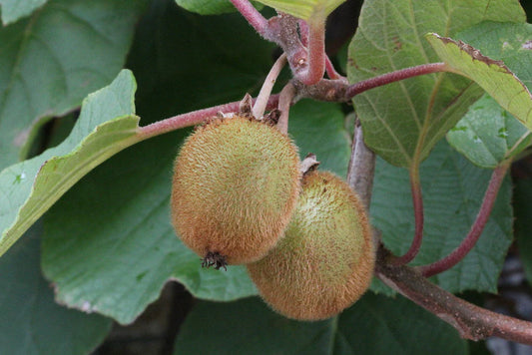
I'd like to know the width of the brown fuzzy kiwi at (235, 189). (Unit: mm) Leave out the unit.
53
